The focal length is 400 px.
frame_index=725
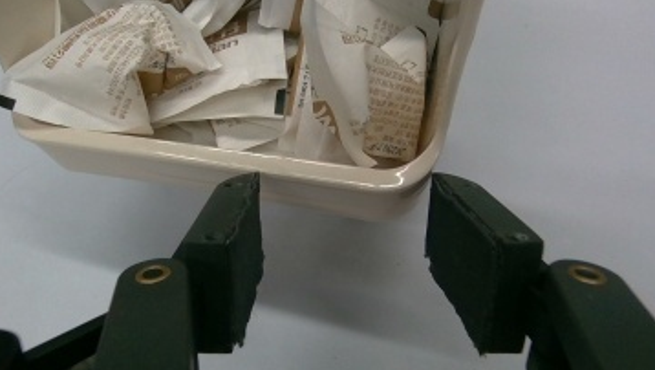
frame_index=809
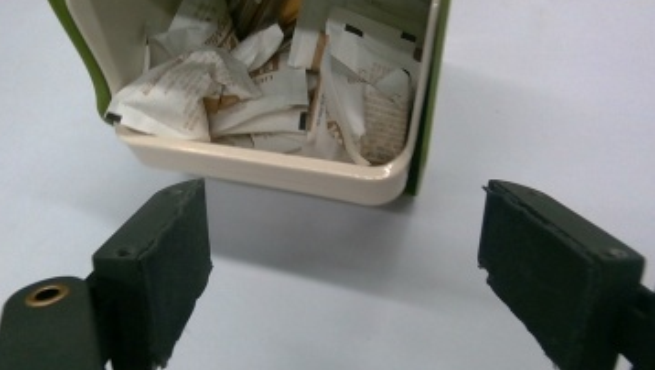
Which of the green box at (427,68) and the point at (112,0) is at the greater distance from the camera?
My answer is the point at (112,0).
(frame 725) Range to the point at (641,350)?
5.3 centimeters or so.
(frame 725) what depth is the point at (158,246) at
16.3 centimeters, roughly.
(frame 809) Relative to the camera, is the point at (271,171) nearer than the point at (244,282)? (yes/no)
Yes.
